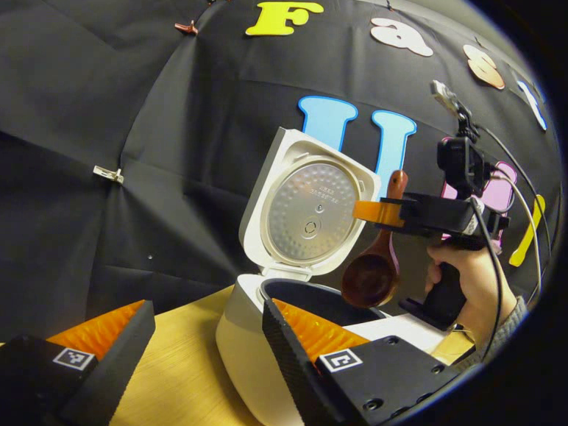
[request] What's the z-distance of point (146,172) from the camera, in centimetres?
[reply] 59.4 centimeters
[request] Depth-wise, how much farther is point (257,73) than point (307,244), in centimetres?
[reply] 20.3 centimeters
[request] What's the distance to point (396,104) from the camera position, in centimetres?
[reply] 57.8 centimeters
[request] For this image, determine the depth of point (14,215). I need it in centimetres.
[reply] 23.5 centimeters
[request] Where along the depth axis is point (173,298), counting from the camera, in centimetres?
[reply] 65.9 centimeters
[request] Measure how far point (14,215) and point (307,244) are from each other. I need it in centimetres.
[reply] 60.9 centimeters
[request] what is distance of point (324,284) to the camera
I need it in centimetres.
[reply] 64.7 centimeters
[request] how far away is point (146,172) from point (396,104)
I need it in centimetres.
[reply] 78.3 centimeters
